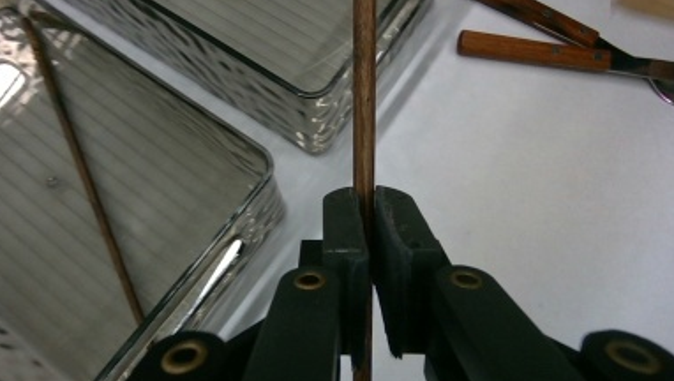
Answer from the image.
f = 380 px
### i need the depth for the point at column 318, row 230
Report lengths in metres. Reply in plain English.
That's 0.231 metres.

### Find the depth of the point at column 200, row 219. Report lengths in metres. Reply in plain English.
Close to 0.230 metres.

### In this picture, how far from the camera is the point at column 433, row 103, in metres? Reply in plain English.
Somewhere near 0.254 metres.

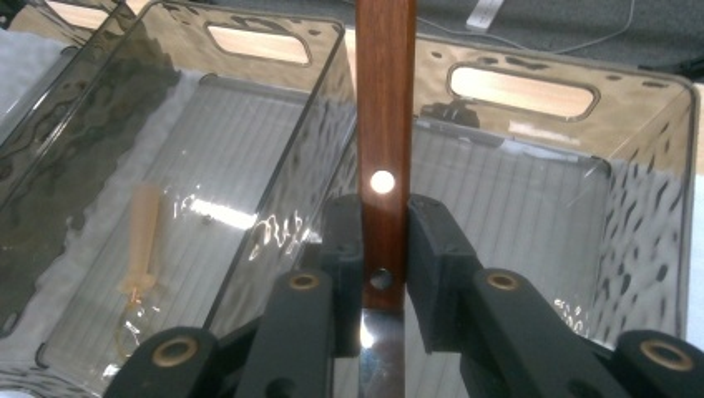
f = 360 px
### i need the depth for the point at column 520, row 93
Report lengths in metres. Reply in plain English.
That's 0.222 metres.

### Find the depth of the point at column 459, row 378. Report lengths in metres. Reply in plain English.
Close to 0.204 metres.

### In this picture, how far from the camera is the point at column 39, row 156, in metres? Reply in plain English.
Somewhere near 0.218 metres.

